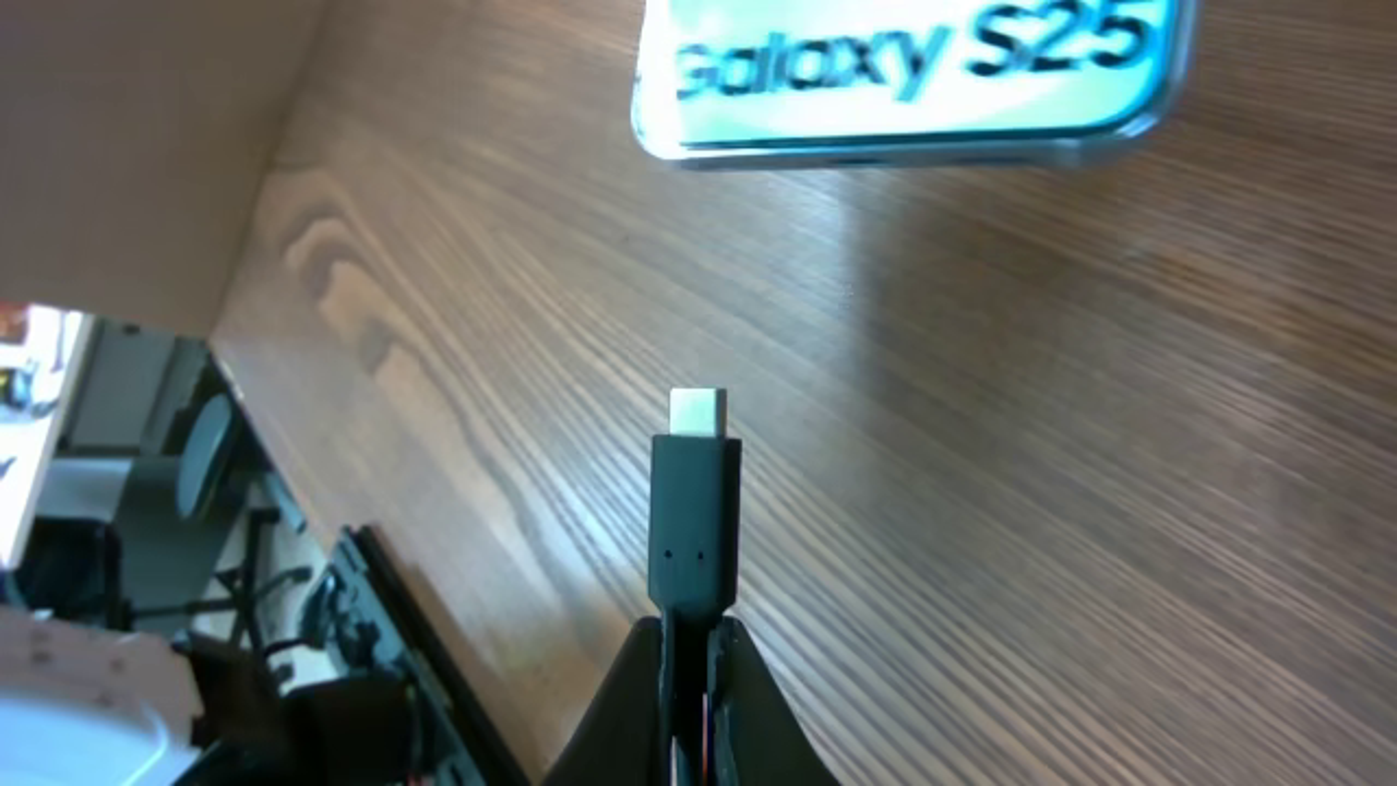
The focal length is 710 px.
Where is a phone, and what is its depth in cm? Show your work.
Location: (782, 84)
Edges: (636, 84), (1179, 84)
Size in the image = 1179 - 636 = 543 px
Real size ≈ 7.0 cm
Distance from the camera = focal length · real size / size in the image = 710 · 7.0 / 543 = 9.2 cm
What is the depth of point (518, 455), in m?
0.410
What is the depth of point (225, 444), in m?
1.282
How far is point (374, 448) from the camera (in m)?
0.508
